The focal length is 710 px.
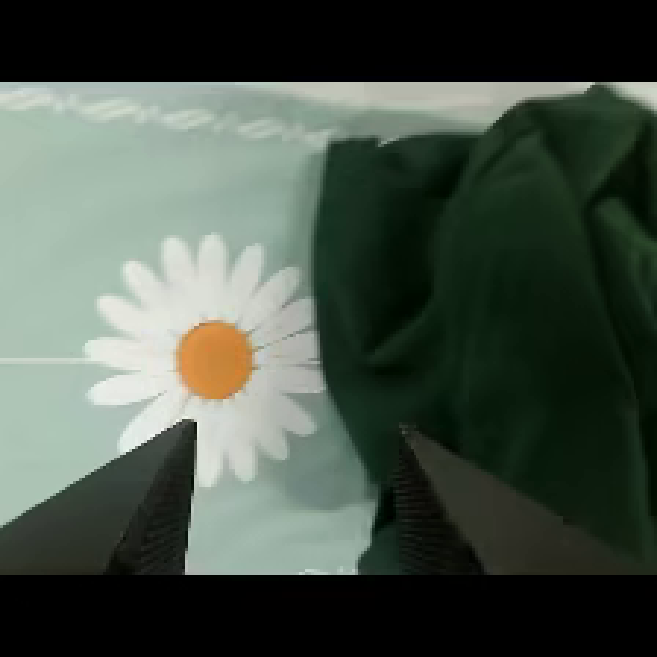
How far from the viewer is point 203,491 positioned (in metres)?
0.34

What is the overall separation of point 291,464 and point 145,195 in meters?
0.15

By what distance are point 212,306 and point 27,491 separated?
115 mm

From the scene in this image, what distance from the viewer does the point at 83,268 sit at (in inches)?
12.08

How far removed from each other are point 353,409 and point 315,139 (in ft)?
0.44

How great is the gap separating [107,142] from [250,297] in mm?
94

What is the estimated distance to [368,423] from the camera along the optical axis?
346mm

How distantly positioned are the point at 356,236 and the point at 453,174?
63mm

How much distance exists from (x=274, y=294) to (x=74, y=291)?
3.62 inches

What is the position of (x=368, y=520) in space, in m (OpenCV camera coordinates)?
(0.033, 0.095, 0.371)

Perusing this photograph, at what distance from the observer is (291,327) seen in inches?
13.61

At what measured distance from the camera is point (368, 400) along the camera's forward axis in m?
0.34

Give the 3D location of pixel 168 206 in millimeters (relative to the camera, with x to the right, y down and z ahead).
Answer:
(-62, -60, 319)

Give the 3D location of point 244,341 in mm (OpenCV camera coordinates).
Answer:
(-29, 1, 337)

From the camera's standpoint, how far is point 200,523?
0.34 m

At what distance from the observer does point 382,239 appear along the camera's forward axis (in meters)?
0.35

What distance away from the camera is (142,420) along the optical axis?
32.1 centimetres

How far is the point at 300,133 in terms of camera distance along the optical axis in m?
0.34
